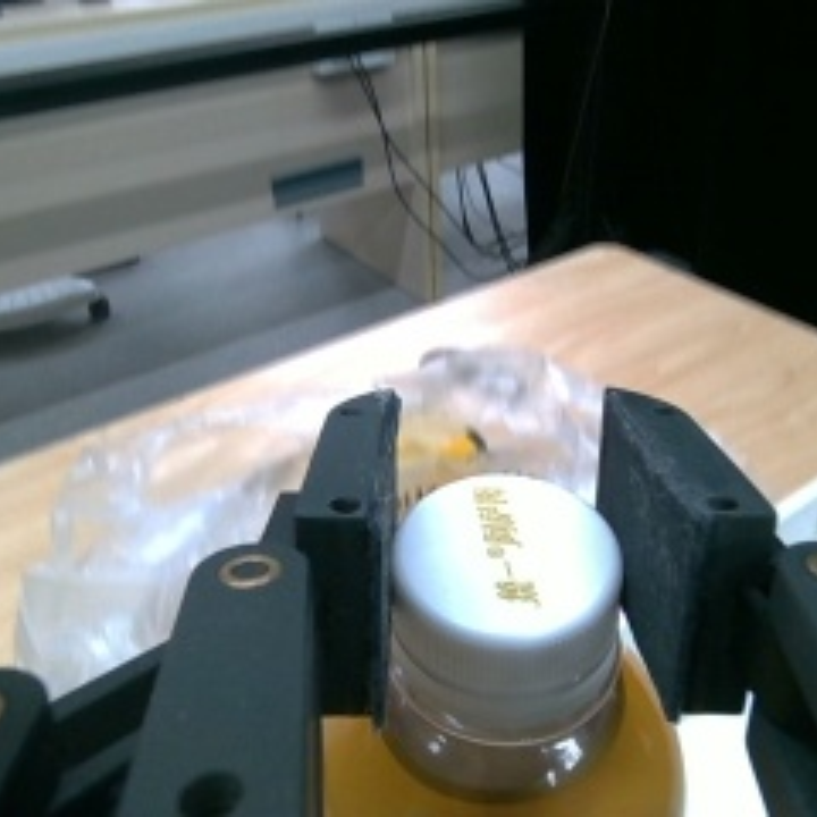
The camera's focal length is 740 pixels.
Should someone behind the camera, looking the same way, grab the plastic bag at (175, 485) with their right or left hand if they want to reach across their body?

Right.

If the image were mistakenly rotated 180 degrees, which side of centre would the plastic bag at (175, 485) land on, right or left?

Right.

